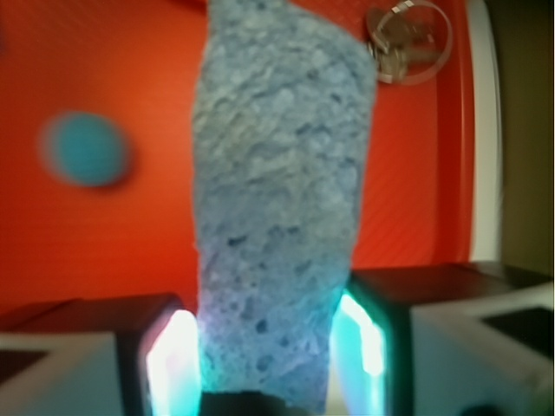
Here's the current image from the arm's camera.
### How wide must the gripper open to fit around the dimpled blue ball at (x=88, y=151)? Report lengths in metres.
~0.048 metres

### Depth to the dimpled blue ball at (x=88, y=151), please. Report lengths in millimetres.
~163 millimetres

